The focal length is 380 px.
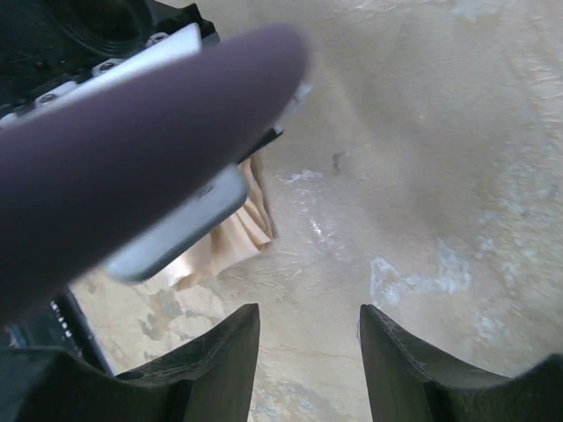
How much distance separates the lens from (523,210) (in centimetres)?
18.8

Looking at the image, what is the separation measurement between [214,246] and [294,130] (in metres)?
0.098

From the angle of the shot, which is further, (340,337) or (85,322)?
(85,322)

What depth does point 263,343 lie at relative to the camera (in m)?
0.266

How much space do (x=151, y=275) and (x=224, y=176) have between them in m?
0.030

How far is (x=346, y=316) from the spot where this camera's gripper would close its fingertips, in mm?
102

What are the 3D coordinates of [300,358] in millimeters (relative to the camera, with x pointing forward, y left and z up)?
(257, -13, -100)

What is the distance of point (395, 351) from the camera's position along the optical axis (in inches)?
3.45

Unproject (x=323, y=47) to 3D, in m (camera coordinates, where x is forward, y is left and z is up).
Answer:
(0.216, -0.024, 0.093)

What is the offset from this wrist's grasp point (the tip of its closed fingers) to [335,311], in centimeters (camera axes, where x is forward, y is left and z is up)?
(9.5, -2.4, -2.6)

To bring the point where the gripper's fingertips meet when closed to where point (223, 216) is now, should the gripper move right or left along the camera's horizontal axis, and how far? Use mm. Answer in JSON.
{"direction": "left", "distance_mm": 25}

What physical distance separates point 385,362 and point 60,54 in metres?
0.141

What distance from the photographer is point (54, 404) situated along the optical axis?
0.120 feet

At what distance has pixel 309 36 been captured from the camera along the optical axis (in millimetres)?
219

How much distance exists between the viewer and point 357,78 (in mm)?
211

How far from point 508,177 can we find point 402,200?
0.056 m

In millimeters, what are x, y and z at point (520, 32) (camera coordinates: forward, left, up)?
(176, -116, 87)

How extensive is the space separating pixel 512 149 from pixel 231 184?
159 mm

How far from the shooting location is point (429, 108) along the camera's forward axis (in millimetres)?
199

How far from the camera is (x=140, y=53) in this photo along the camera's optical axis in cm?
13.1

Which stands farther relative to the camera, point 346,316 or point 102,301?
point 102,301

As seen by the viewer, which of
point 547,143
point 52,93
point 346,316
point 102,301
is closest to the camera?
point 52,93

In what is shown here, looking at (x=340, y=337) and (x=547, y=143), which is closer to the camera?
(x=547, y=143)

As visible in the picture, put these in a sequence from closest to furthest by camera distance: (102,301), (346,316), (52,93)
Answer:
(52,93), (346,316), (102,301)

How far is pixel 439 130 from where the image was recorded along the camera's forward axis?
199mm

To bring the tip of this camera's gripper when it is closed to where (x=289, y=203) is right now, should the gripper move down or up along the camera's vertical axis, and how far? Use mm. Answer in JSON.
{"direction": "up", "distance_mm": 42}
